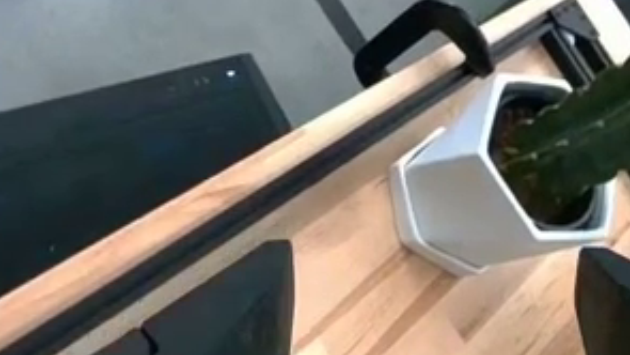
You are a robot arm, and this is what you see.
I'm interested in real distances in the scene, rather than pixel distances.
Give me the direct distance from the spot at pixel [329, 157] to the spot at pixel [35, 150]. 15.6 in.
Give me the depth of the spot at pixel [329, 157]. 22.5 in.
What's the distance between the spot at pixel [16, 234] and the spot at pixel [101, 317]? 14.2 in.
